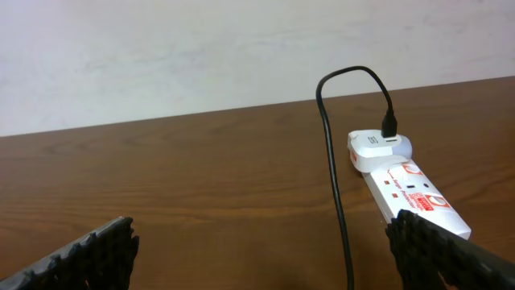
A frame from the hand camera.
> my fingertips and the black plug @ 389,129: how far apart?
Options: 0.288 meters | 0.184 meters | 0.451 meters | 0.118 meters
0.288 meters
